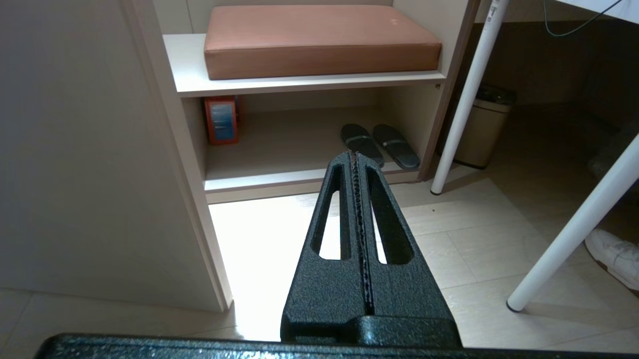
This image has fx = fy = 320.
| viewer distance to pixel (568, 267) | 99.1 cm |
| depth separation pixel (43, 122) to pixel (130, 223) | 13.5 cm |
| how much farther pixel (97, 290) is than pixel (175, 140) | 31.0 cm |
